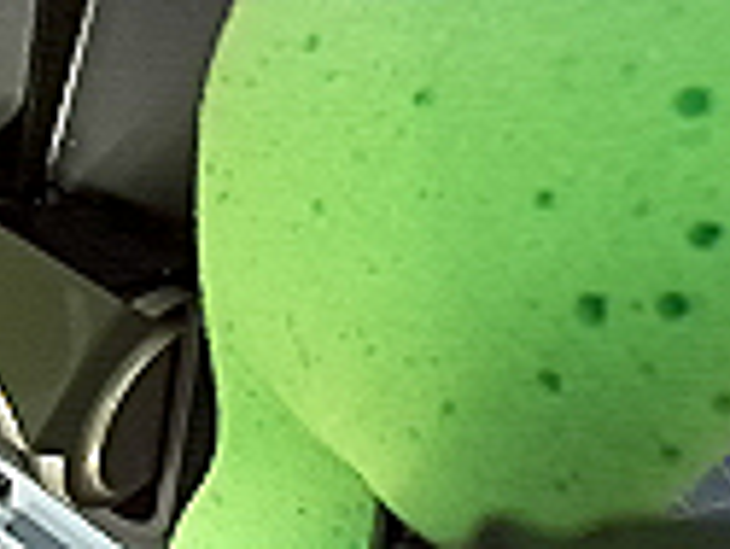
Distance of the spot at pixel (148, 376) from the lens? Tell me briefly.
250 mm or so.
How far is the spot at pixel (102, 452) from me, looking through this camera? Tell me briefly.
It's about 243 mm away.
Estimate, in the real 3D scene, the distance from the spot at pixel (37, 329) to the spot at pixel (2, 522). Tell me briefly.
approx 297 mm
Using depth, how far is the spot at pixel (14, 283) from the spot at pixel (148, 376)? Tell me briefly.
Roughly 83 mm in a straight line.
Q: distance between the spot at pixel (102, 452) and the spot at pixel (96, 119)? Tell me briefly.
About 225 mm.
Depth estimate for the spot at pixel (37, 329), please. Tell me briefly.
About 200 mm.
How far from the camera would you say the spot at pixel (14, 283) is? Tell me briefly.
188 mm from the camera.
